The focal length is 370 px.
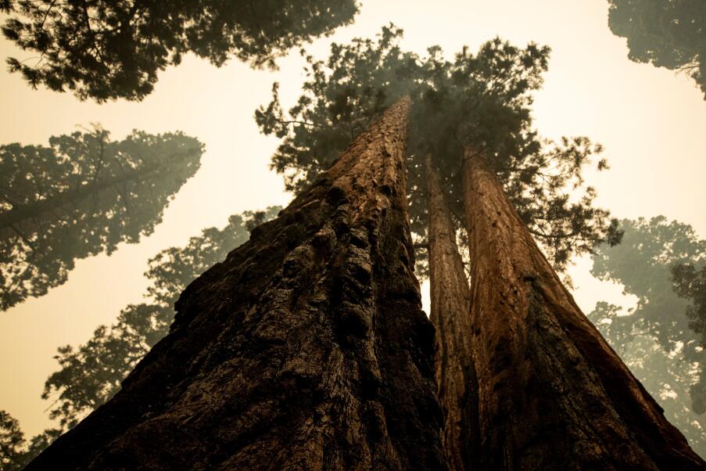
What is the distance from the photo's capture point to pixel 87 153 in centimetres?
2218

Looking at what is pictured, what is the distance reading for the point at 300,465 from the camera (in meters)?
1.07

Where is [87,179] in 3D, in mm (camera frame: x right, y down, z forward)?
(-14252, -2945, 22064)

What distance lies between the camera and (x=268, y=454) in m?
1.10

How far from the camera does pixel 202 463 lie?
1.06 meters

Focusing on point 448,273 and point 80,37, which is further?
point 80,37

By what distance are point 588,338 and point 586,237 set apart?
6.16 m

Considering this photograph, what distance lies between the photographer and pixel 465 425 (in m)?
2.86

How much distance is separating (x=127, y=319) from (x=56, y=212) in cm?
912

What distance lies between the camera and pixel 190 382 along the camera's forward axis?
4.49 ft

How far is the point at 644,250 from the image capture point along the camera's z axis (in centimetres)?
2327

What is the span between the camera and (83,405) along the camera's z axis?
11989mm

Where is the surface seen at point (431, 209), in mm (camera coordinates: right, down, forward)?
(1578, -493, 7041)

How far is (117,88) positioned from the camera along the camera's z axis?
887 cm

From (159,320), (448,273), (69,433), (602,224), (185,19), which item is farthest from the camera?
(159,320)

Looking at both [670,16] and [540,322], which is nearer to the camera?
[540,322]

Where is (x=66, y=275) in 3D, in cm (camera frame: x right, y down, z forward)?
(-1404, 207, 2003)

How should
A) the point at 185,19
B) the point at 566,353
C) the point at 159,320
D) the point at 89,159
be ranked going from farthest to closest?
the point at 89,159 > the point at 159,320 > the point at 185,19 > the point at 566,353

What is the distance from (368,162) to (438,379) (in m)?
2.27

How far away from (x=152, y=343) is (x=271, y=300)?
16.3 meters

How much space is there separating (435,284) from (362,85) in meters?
8.82

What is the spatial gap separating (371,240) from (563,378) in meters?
1.50
